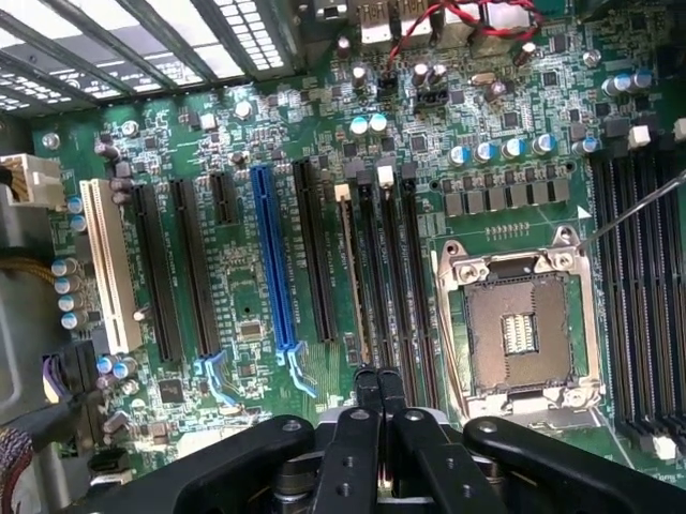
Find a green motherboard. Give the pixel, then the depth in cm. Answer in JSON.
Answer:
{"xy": [257, 300], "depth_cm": 21.6}

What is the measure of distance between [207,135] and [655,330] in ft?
0.792

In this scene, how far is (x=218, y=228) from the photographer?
214 millimetres

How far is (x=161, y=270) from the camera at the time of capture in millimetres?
213

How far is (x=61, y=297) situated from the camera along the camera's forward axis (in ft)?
0.722

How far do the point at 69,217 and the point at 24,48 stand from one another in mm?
89

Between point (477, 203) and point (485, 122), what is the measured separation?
0.041m

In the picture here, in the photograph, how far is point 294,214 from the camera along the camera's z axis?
212 millimetres

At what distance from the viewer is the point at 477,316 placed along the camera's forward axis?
21.0 cm

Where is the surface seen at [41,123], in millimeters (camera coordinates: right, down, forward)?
(-153, -70, 212)

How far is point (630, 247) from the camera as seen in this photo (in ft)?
0.660

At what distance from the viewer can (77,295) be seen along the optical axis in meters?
0.216

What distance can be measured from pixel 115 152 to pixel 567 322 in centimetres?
24.1

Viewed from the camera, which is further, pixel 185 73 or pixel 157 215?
pixel 157 215

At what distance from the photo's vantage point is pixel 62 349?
0.665 feet

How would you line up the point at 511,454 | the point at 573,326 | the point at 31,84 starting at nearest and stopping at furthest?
the point at 511,454 → the point at 31,84 → the point at 573,326

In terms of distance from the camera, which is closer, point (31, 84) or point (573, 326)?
point (31, 84)

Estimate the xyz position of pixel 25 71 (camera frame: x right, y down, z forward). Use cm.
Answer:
(-12.5, -7.5, 16.5)

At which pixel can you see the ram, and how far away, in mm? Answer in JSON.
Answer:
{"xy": [355, 281], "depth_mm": 210}
